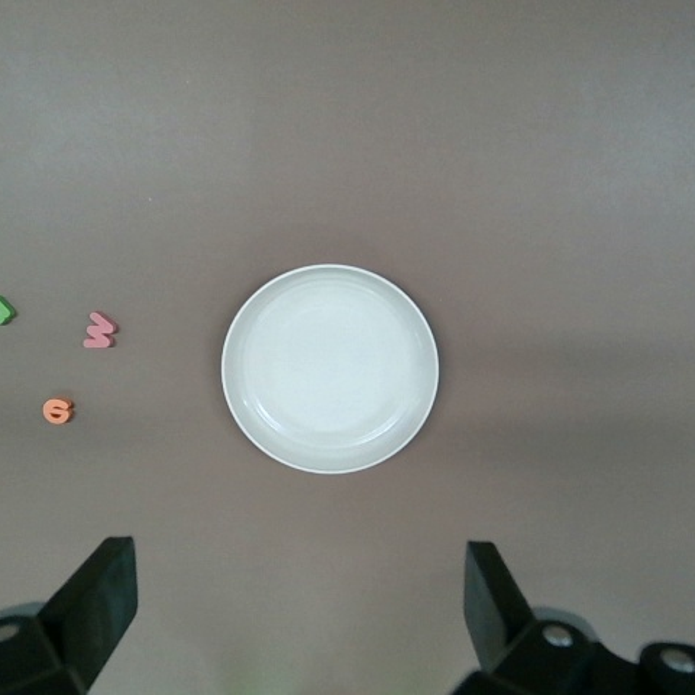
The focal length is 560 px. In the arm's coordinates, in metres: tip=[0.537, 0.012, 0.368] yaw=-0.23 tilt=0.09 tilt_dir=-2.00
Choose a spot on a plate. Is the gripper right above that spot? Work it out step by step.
Plate: pixel (330, 355)
Where the gripper would land: (334, 332)
Offset right in the image ≈ -0.003 m
Offset up in the image ≈ -0.022 m
Image right, in the arm's axes = (cos(yaw), sin(yaw)) = (cos(-0.23), sin(-0.23)) = (0.974, -0.228)
Image up, in the arm's axes = (-sin(yaw), cos(yaw)) = (0.228, 0.974)
Move = offset right × image right + offset up × image up = -0.003 × (0.974, -0.228) + (-0.022) × (0.228, 0.974) = (-0.008, -0.021) m
Target = tip + move = (0.537, 0.012) + (-0.008, -0.021) = (0.529, -0.009) m
Length of the move = √((-0.008)² + (-0.021)²) = 0.022 m
Lined up (within 0.02 m)? 0.022 ≥ 0.02, so no
